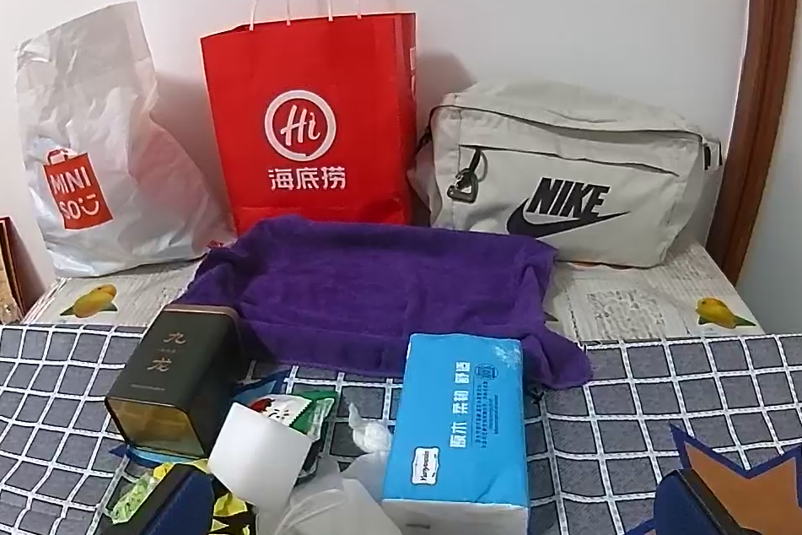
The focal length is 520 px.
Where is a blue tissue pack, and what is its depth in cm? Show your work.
Location: (458, 449)
Edge pixels: (393, 441), (524, 441)
Span in the image = 524 - 393 = 131 px
Physical span ≈ 8.4 cm
Distance = focal length × physical span / span in the image = 520 × 8.4 / 131 = 33.3 cm
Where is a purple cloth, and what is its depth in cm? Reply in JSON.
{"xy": [341, 297], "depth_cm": 54.2}
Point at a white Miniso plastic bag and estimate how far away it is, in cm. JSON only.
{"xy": [121, 197], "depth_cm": 50.6}
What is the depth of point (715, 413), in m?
0.41
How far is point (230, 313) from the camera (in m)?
0.43
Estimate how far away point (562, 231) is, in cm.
58.1
